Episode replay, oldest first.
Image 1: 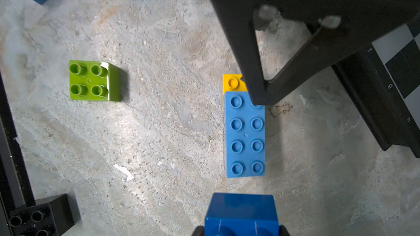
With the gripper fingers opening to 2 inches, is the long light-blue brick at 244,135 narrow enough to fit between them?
yep
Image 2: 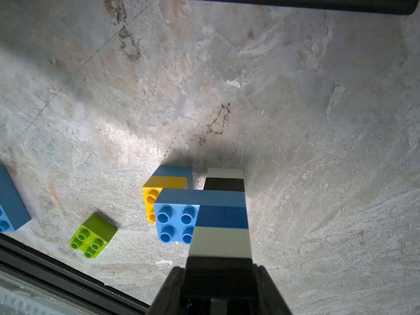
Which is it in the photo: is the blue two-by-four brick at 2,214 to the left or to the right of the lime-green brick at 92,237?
left
